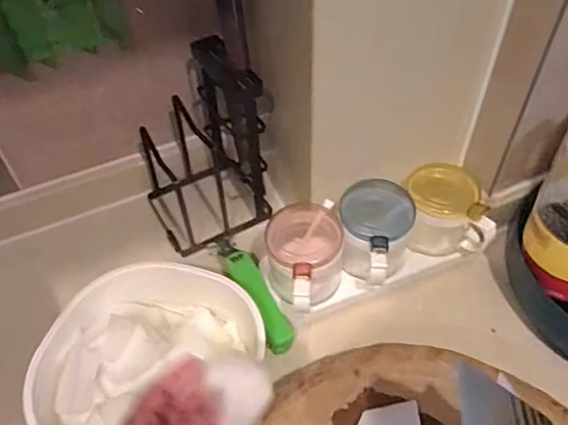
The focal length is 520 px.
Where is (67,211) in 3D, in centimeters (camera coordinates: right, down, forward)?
(-29.2, -0.2, 69.8)

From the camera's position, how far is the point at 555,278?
549mm

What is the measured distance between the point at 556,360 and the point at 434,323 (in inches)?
5.21

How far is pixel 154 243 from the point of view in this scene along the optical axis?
750mm

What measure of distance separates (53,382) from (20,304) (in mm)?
211

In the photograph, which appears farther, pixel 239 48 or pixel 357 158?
pixel 357 158

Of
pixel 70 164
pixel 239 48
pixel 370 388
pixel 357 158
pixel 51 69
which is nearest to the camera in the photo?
pixel 370 388

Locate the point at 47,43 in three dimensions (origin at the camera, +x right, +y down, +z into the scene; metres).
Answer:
(-0.253, -0.181, 0.555)

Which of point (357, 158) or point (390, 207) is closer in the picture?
point (390, 207)

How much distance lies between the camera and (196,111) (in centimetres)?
69.4

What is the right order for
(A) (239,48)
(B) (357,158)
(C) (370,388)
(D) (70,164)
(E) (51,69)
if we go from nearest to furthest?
(C) (370,388)
(A) (239,48)
(E) (51,69)
(D) (70,164)
(B) (357,158)

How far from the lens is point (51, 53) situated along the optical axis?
22.28 inches

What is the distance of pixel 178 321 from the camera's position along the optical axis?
0.578m

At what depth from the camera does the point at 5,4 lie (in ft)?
1.654

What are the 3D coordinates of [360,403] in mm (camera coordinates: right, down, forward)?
(67, 168, 453)

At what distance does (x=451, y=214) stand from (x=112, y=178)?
0.445 meters

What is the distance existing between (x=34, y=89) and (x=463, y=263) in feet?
1.811

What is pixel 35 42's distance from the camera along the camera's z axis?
54.8 centimetres

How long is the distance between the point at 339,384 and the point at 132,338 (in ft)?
0.685

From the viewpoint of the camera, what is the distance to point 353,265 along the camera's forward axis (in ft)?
2.020

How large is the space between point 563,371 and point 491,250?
0.162 metres

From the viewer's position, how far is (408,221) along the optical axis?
0.580 meters

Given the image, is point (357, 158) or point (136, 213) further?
point (357, 158)
